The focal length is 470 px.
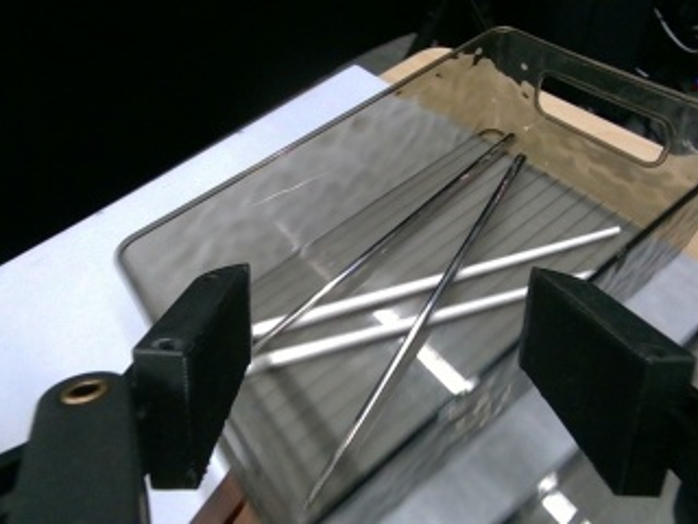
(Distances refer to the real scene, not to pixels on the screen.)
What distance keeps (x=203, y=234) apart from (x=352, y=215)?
0.336 ft

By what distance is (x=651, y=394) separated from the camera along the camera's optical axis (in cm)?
7.0

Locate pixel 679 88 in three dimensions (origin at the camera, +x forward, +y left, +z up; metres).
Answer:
(1.323, -0.915, 0.481)

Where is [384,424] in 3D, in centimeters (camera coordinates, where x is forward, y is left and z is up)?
(22.7, -1.7, -7.8)

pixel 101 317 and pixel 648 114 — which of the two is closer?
pixel 648 114

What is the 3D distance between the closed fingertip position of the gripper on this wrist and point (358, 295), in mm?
153

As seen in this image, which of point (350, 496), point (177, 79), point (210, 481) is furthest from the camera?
point (177, 79)

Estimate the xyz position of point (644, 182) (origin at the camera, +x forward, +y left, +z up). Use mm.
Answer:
(268, -166, 45)

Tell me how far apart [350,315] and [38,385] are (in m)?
0.18

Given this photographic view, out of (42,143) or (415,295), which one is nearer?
(415,295)

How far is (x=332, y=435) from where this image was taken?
0.745 ft

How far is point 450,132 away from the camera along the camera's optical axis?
0.33m

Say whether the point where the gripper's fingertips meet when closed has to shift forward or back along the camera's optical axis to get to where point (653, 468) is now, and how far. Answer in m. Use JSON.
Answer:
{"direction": "back", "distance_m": 0.039}

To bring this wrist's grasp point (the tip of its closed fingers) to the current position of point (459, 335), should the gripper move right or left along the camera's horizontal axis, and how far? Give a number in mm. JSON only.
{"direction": "right", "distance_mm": 51}

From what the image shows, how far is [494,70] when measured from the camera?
0.31 metres

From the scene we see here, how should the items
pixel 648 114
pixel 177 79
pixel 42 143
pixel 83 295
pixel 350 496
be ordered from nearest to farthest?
pixel 350 496 → pixel 648 114 → pixel 83 295 → pixel 42 143 → pixel 177 79

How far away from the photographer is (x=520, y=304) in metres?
0.26

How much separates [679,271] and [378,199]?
0.574 ft

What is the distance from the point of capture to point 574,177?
0.988ft

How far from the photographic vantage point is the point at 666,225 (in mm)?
195

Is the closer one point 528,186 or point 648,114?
point 648,114

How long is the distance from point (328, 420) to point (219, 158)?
22.8 cm

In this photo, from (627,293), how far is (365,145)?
0.522ft

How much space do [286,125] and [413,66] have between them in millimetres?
136

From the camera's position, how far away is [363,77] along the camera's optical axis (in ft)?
1.33

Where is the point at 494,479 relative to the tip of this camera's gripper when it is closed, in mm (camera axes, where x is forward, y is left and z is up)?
(94, -57, -86)

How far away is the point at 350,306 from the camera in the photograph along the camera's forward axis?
0.26 m
